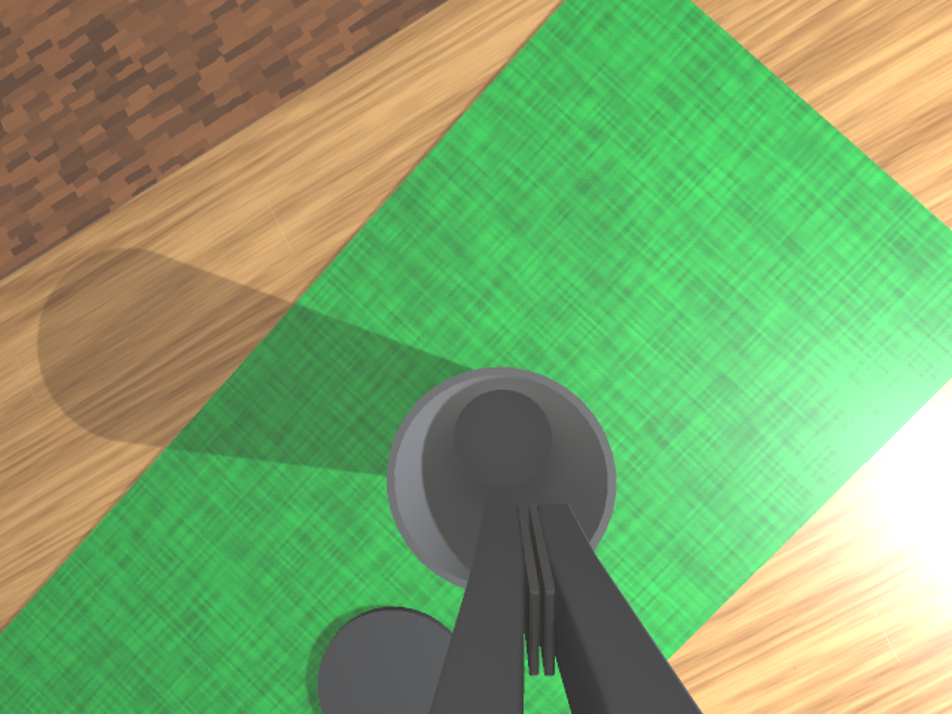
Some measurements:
Determine whether the gripper is lined up with the cup to a tolerance of 50 mm. True or false?
true
What's the forward offset of the cup from the fingertips along the tool axis? (Unit: mm) Just the number.
133
From the fingertips, how far forward (along the gripper axis) is the coaster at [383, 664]? (Unit: mm) Just the number.
119
